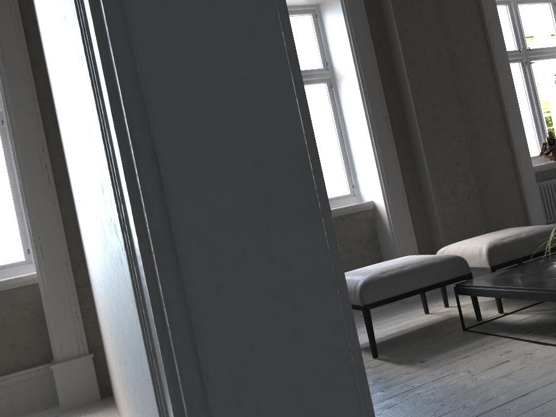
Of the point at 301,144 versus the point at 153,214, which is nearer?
the point at 153,214

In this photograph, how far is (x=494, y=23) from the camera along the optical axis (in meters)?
5.15

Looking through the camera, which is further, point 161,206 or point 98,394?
point 98,394

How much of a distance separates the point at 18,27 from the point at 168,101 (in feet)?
11.9

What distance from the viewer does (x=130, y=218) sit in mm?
669

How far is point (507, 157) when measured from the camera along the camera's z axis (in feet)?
16.7

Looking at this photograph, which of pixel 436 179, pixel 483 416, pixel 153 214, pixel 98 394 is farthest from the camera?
pixel 436 179

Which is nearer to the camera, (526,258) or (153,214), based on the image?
(153,214)

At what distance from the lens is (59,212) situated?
3.63 metres

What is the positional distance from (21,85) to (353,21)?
8.65 feet

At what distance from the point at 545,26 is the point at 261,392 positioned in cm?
1239

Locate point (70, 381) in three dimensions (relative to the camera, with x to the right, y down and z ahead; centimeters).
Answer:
(-133, 110, 354)

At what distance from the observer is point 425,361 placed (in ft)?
9.54

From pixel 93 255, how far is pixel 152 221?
190 centimetres

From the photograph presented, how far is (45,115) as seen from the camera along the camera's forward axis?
3689 millimetres

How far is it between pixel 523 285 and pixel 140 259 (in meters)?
2.70

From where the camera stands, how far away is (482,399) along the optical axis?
223 centimetres

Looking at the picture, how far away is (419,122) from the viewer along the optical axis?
4.52 metres

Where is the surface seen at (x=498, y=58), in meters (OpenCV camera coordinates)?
(2.12, -1.45, 5.13)

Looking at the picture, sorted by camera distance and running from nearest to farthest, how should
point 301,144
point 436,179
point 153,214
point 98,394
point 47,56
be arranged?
point 153,214
point 301,144
point 47,56
point 98,394
point 436,179

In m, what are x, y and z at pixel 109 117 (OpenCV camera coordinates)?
(-0.20, -0.11, 0.67)

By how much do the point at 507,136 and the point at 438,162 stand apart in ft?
3.48

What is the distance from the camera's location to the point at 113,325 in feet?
6.23
